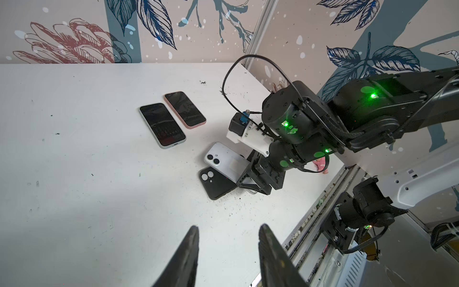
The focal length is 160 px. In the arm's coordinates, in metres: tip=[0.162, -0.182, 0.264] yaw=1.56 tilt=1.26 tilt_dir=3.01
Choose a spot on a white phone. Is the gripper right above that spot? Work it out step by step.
White phone: at (222, 158)
Going straight down, the gripper lands at: (175, 283)
Offset right in the image ≈ 0.064 m
Offset up in the image ≈ 0.223 m
Image right, in the arm's axes = (cos(yaw), sin(yaw)) = (cos(1.56), sin(1.56)) = (0.011, 1.000)
Image up, in the arm's axes = (-sin(yaw), cos(yaw)) = (-1.000, 0.011)
Move = offset right * image right + offset up * image up = 0.064 * (0.011, 1.000) + 0.223 * (-1.000, 0.011) = (-0.222, 0.066) m
Goal = tip + move = (0.162, -0.182) + (-0.222, 0.066) = (-0.060, -0.116) m
Length of the move = sqrt((-0.222)^2 + 0.066^2) = 0.232 m
Lined up (within 0.02 m)? 0.232 >= 0.02, so no
